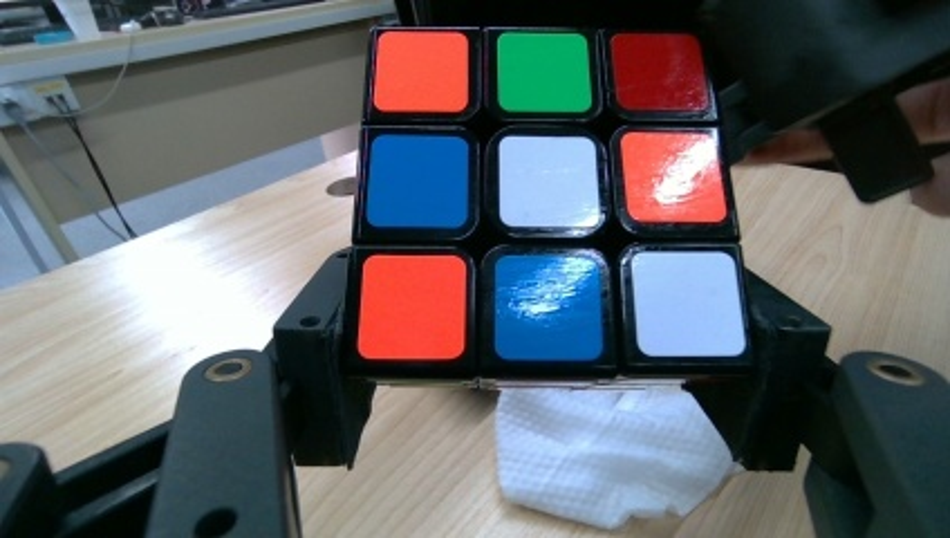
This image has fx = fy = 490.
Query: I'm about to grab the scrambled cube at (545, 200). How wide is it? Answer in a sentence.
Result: From the image, the width of the scrambled cube at (545, 200) is estimated at 64 millimeters.
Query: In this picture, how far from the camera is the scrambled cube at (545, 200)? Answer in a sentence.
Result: The scrambled cube at (545, 200) sits 82 millimeters from the camera.
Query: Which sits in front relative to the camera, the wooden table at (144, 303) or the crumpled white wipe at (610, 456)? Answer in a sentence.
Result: Between the wooden table at (144, 303) and the crumpled white wipe at (610, 456), the one that comes first in depth is the crumpled white wipe.
